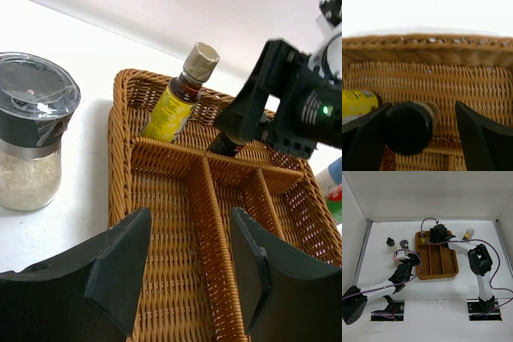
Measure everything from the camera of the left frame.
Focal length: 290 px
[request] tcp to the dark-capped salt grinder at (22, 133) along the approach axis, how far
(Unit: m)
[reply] roughly 0.065 m
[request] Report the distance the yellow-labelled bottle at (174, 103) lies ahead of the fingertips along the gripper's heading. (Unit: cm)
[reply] roughly 17.4 cm
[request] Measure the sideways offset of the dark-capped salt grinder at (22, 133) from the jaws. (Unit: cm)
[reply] 11.3 cm left
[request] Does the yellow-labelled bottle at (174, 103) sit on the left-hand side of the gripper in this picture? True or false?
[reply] true
